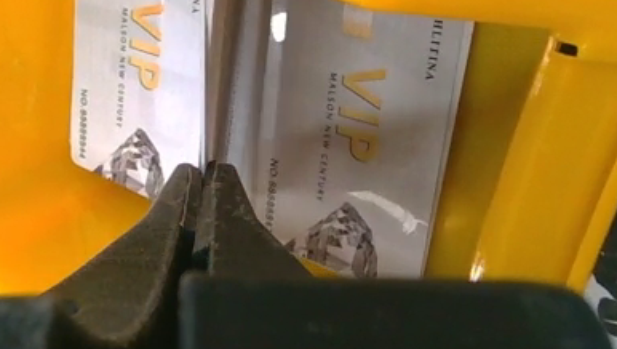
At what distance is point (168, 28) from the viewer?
193mm

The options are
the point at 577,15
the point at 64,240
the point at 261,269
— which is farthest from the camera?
the point at 64,240

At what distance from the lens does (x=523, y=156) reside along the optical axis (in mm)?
134

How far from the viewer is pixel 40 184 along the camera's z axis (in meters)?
0.22

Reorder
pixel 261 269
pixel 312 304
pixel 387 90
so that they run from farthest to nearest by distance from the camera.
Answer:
pixel 387 90
pixel 261 269
pixel 312 304

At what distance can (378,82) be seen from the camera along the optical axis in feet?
0.60

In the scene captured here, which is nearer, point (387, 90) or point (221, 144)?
point (387, 90)

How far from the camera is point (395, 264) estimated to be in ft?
0.65

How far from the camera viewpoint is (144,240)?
9.7 centimetres

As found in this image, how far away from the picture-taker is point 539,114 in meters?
0.13

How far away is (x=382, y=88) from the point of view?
0.598ft

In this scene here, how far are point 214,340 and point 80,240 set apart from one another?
0.18 metres

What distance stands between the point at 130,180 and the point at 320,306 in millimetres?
195

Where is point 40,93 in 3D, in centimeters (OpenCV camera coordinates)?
(-8.7, -2.6, 21.6)

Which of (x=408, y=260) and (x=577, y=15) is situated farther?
(x=408, y=260)

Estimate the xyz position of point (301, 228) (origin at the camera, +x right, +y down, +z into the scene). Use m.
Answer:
(-0.003, 0.015, 0.209)

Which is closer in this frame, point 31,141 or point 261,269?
point 261,269

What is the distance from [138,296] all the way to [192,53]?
124 millimetres

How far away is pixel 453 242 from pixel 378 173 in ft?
0.09

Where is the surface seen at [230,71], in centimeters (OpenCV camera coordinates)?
(-2.3, -3.0, 19.7)

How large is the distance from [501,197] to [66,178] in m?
0.15

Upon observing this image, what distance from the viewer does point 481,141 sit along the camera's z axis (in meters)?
0.18

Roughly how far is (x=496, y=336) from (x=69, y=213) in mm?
200
